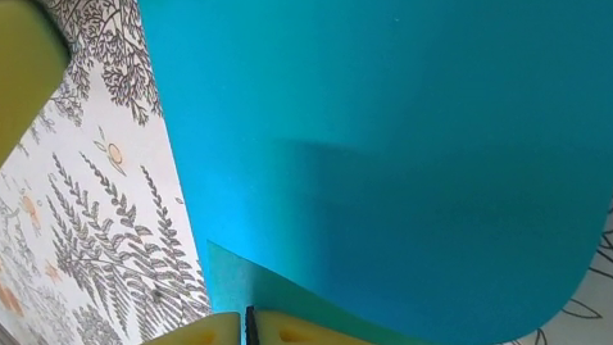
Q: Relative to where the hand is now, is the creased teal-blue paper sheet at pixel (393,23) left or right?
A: right
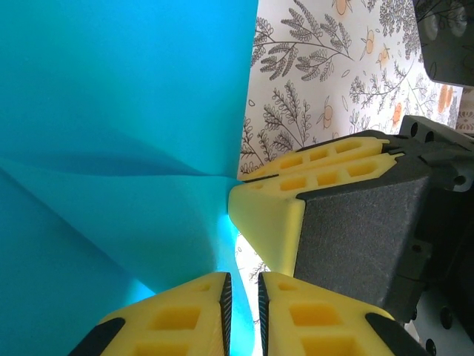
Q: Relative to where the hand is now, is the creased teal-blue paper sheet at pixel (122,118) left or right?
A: left
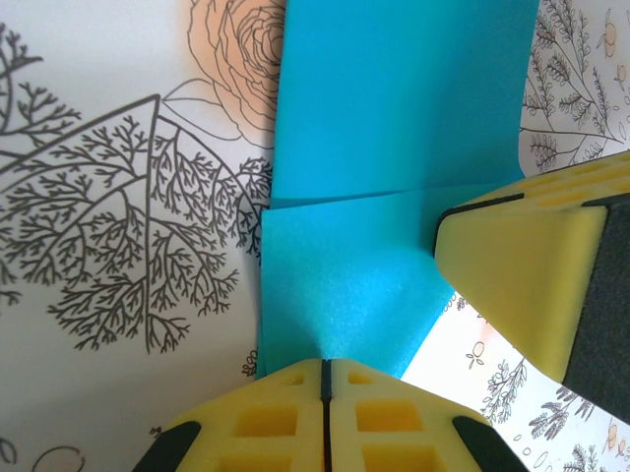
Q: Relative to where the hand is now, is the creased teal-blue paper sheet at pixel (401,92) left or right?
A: right
